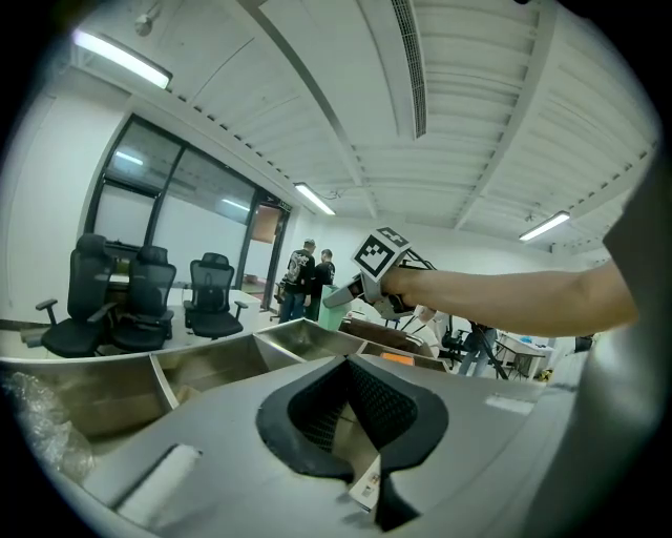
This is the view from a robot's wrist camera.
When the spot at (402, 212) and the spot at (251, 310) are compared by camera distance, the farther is the spot at (402, 212).
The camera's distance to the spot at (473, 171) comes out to 1.49 m.
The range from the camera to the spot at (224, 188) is 2.20 m.
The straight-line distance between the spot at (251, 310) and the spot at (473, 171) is 3.73 m.
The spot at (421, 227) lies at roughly 3.18 m from the camera.
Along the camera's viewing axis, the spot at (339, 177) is 2.53 m out.
